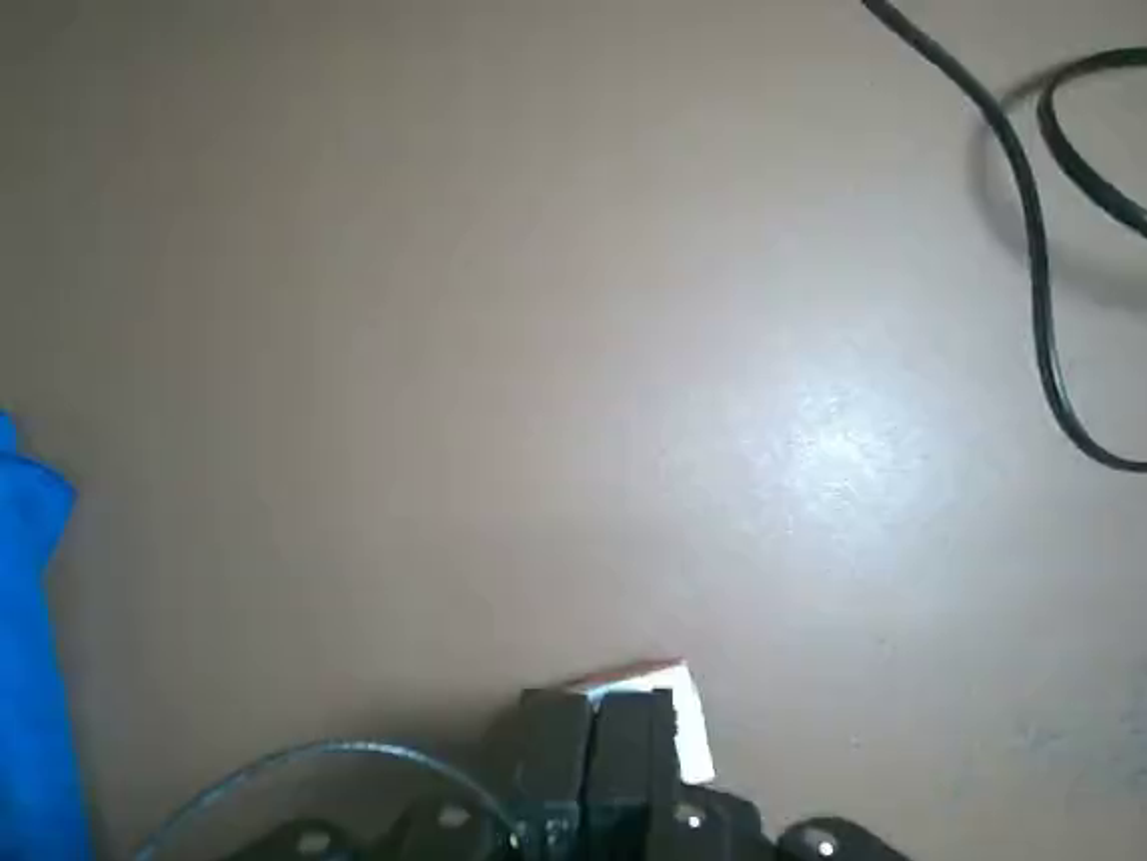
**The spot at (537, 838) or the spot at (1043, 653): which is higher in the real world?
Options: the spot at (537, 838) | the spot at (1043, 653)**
the spot at (537, 838)

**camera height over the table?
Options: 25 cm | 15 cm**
25 cm

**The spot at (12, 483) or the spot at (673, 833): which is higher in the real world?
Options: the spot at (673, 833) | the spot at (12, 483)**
the spot at (673, 833)

